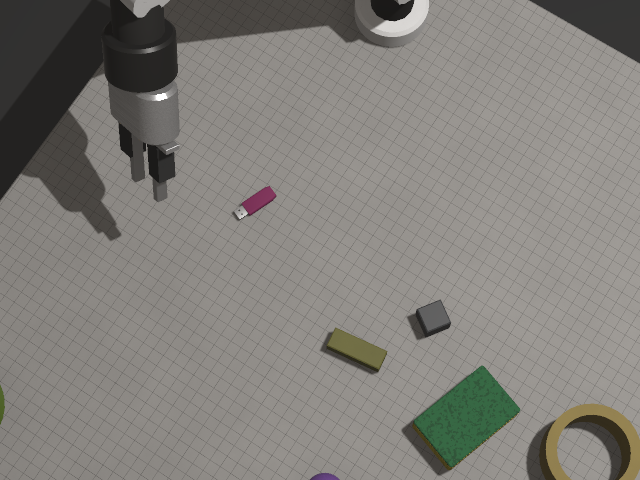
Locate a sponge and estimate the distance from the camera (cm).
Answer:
(465, 417), 147.8 cm

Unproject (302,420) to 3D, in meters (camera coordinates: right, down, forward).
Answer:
(-0.019, 0.194, 1.511)

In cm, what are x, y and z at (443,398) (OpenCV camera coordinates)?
(13.0, 16.7, 148.3)

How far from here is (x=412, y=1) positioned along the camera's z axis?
158.2cm

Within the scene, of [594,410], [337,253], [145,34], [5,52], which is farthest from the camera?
[5,52]

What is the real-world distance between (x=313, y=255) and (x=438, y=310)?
0.155m

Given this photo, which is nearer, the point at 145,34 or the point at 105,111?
the point at 145,34

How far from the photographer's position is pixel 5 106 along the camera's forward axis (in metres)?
2.430

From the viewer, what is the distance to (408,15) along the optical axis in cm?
160.4

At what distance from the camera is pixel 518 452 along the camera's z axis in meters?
1.500

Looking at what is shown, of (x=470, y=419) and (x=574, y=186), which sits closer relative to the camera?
(x=470, y=419)

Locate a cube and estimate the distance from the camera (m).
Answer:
[433, 318], 1.512 m

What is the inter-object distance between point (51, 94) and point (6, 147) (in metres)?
0.121

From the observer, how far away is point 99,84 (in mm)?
1621

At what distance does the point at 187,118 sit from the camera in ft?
5.277

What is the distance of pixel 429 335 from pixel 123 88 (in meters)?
0.437

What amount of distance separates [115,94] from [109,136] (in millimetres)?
223

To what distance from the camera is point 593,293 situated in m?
1.548

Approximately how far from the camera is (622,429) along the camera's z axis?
1.458 meters
